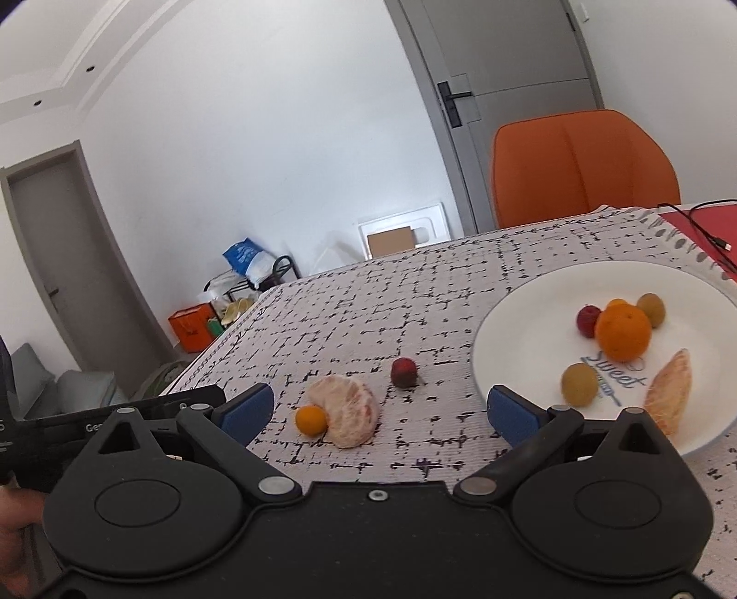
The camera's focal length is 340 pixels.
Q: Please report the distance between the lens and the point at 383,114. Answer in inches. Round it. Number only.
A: 59
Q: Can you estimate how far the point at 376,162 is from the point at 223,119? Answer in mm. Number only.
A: 968
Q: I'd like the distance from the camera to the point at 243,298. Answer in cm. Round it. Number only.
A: 210
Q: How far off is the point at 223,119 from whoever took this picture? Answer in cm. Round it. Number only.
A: 165
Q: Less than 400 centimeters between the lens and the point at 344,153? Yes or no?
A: yes
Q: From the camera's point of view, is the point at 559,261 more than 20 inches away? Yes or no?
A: no
